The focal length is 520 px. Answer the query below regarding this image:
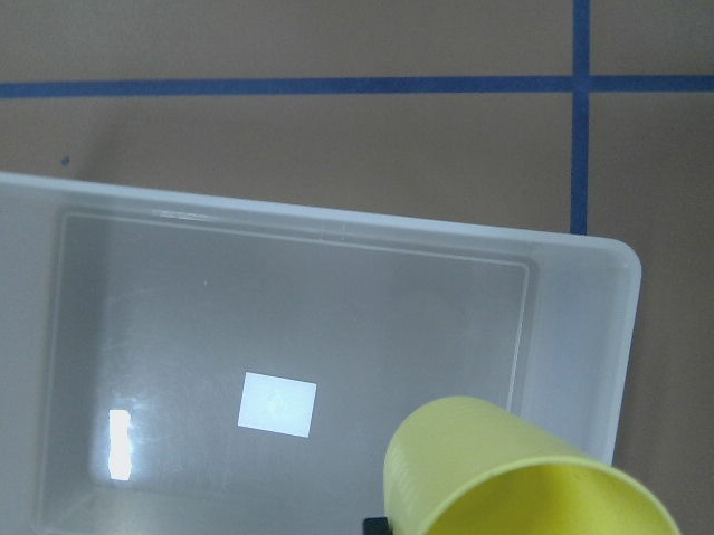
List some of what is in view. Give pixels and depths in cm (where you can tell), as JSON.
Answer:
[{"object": "frosted white box", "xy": [333, 250], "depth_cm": 31.4}, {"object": "small yellow cup", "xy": [525, 474]}, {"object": "small white label", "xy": [278, 401], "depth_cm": 32.1}]

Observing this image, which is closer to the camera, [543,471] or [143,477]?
[543,471]

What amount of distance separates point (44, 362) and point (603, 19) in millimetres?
395

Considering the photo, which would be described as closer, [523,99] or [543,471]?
[543,471]

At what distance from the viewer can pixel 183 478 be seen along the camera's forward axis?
32.5 cm

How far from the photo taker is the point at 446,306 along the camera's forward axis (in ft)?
1.03

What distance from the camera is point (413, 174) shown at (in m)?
0.31

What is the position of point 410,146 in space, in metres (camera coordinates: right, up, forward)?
(0.032, 0.072, 0.311)

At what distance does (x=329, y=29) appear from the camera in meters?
0.31

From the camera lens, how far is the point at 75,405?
12.77 inches

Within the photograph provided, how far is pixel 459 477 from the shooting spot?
5.40 inches

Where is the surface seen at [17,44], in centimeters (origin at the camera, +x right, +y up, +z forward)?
(-20.8, 13.7, 31.6)

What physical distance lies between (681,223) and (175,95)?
0.31 m

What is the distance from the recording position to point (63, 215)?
315mm

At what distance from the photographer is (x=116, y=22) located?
1.028ft

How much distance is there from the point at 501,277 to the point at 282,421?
160mm

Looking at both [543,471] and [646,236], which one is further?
[646,236]

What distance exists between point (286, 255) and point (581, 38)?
216 mm
